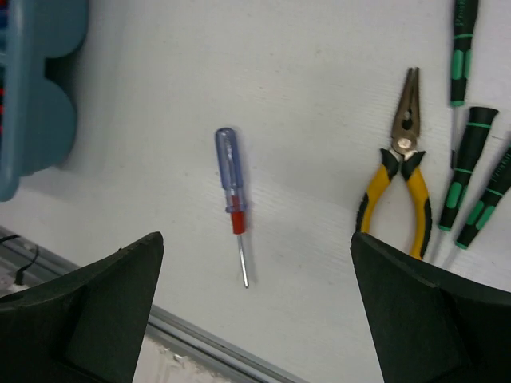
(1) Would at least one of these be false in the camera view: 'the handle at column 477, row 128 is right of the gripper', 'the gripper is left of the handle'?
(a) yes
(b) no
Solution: (b)
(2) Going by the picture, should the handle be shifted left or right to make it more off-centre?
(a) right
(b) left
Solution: (a)
